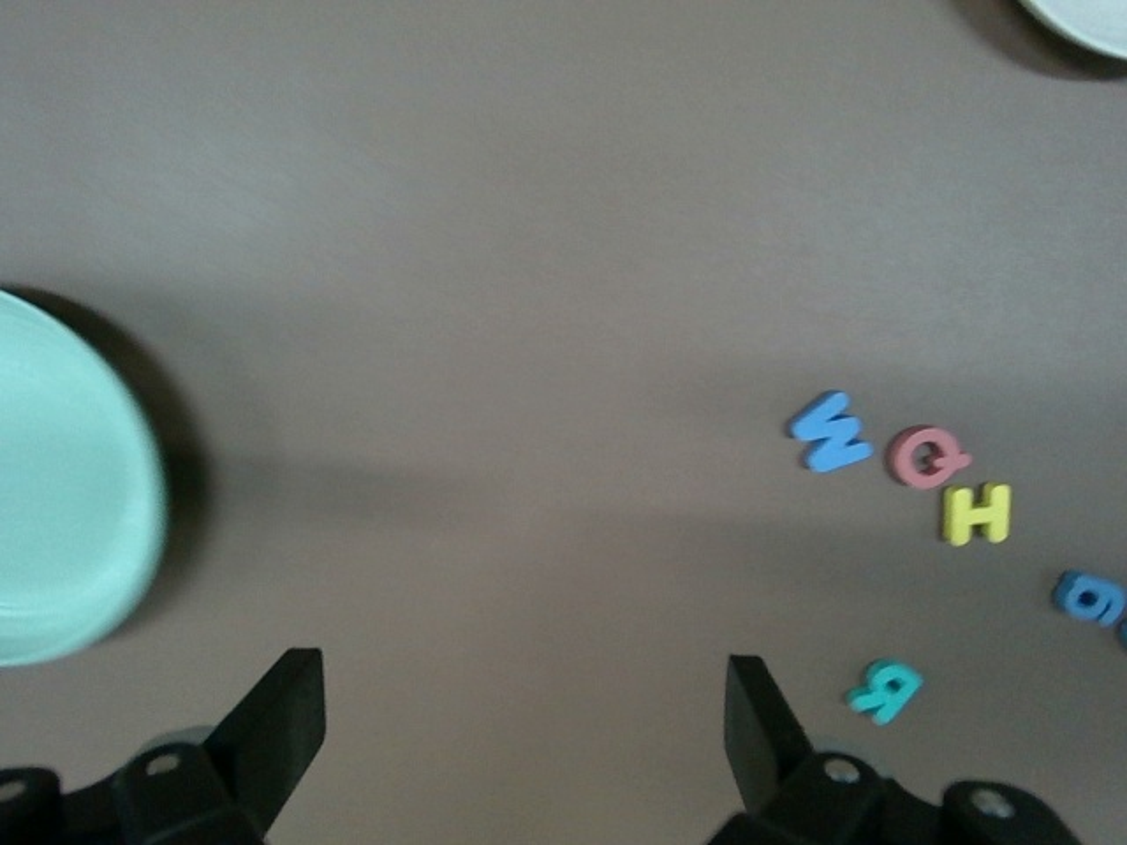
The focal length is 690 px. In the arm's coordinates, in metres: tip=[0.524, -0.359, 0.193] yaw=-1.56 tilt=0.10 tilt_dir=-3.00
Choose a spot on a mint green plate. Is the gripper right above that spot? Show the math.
Mint green plate: pixel (83, 509)
Spot straight below the gripper: (544, 478)
Offset right in the picture ≈ -0.242 m
Offset up in the picture ≈ -0.011 m
Picture right, in the arm's axes = (cos(yaw), sin(yaw)) = (cos(-1.56), sin(-1.56)) = (0.011, -1.000)
Picture up, in the arm's axes = (-sin(yaw), cos(yaw)) = (1.000, 0.011)
Move = offset right × picture right + offset up × picture up = -0.242 × (0.011, -1.000) + (-0.011) × (1.000, 0.011) = (-0.014, 0.242) m
Target = tip + move = (0.524, -0.359) + (-0.014, 0.242) = (0.510, -0.117) m
Length of the move = √((-0.014)² + 0.242²) = 0.242 m
Lined up (within 0.02 m)? 0.242 ≥ 0.02, so no
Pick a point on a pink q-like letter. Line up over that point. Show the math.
Pink q-like letter: pixel (944, 458)
Spot straight below the gripper: (544, 478)
Offset right in the picture ≈ 0.209 m
Offset up in the picture ≈ 0.008 m
Picture right, in the arm's axes = (cos(yaw), sin(yaw)) = (cos(-1.56), sin(-1.56)) = (0.011, -1.000)
Picture up, in the arm's axes = (-sin(yaw), cos(yaw)) = (1.000, 0.011)
Move = offset right × picture right + offset up × picture up = 0.209 × (0.011, -1.000) + 0.008 × (1.000, 0.011) = (0.010, -0.209) m
Target = tip + move = (0.524, -0.359) + (0.010, -0.209) = (0.534, -0.568) m
Length of the move = √(0.010² + (-0.209)²) = 0.209 m
Lined up before the move (within 0.02 m)? 0.209 ≥ 0.02, so no
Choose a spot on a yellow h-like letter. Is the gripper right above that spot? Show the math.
Yellow h-like letter: pixel (964, 514)
Spot straight below the gripper: (544, 478)
Offset right in the picture ≈ 0.222 m
Offset up in the picture ≈ -0.023 m
Picture right, in the arm's axes = (cos(yaw), sin(yaw)) = (cos(-1.56), sin(-1.56)) = (0.011, -1.000)
Picture up, in the arm's axes = (-sin(yaw), cos(yaw)) = (1.000, 0.011)
Move = offset right × picture right + offset up × picture up = 0.222 × (0.011, -1.000) + (-0.023) × (1.000, 0.011) = (-0.021, -0.222) m
Target = tip + move = (0.524, -0.359) + (-0.021, -0.222) = (0.503, -0.581) m
Length of the move = √((-0.021)² + (-0.222)²) = 0.223 m
Lined up (within 0.02 m)? 0.223 ≥ 0.02, so no
